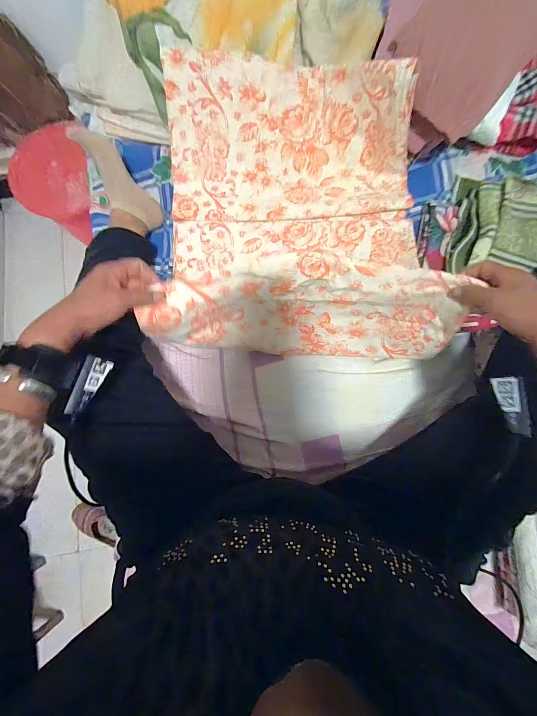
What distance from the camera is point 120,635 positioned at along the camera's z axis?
16.2 centimetres

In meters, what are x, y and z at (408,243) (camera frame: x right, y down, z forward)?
(0.279, -0.228, 0.579)

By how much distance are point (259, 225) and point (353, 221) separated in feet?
0.641

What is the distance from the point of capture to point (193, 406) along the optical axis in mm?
537

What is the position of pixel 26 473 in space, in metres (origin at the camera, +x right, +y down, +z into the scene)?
(-0.213, 0.102, 0.256)

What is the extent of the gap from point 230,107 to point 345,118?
8.94 inches

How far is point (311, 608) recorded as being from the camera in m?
0.193

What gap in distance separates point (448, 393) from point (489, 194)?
0.398 meters

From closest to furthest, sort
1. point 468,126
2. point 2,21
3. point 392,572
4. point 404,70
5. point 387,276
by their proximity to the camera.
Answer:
1. point 392,572
2. point 387,276
3. point 404,70
4. point 468,126
5. point 2,21

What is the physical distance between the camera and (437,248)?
1.884 ft

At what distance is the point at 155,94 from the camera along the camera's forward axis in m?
0.568

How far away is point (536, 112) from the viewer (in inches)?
23.05

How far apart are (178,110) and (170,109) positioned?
0.015 m

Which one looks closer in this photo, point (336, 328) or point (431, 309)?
point (431, 309)

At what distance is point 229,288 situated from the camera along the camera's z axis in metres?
0.399

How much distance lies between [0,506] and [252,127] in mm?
685

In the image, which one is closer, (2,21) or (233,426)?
(233,426)

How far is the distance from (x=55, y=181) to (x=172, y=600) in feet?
3.900

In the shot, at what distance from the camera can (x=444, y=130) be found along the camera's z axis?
20.03 inches

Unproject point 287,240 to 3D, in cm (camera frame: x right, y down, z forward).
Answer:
(4.1, -24.5, 60.6)

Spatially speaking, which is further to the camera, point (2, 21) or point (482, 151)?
point (2, 21)

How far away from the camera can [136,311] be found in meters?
0.352

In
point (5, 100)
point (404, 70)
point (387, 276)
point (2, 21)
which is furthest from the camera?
point (5, 100)
